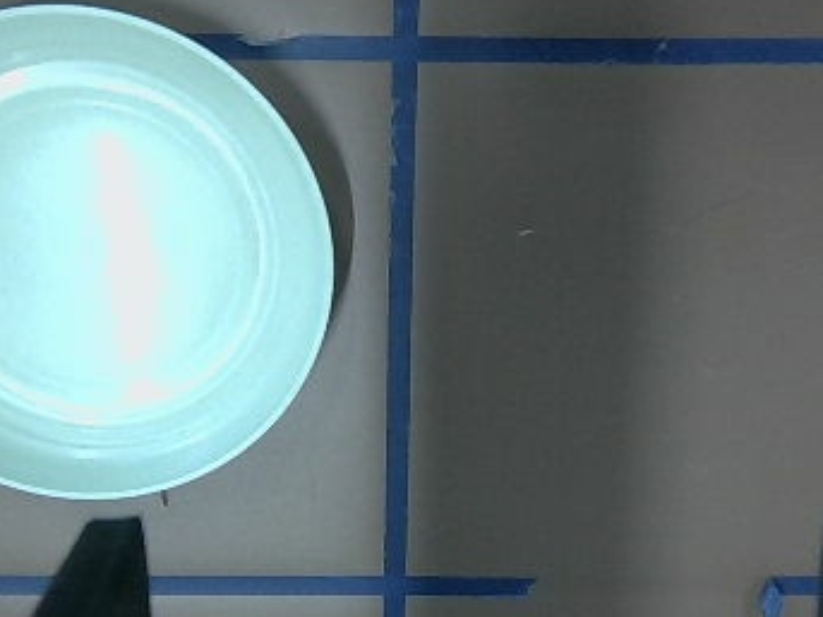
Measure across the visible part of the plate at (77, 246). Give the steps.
Physical size ~ 19.9 cm
Edges: (75, 6), (75, 500)
Apparent size = 500 - 6 = 494 px
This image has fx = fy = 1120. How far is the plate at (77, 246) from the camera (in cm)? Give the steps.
Depth = focal length * physical size / apparent size = 1120 * 19.9 / 494 = 45.1 cm
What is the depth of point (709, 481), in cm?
49.1
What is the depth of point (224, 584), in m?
0.503
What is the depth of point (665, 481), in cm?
49.1
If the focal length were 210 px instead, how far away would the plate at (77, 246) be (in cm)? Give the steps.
Depth = focal length * physical size / apparent size = 210 * 19.9 / 494 = 8.5 cm
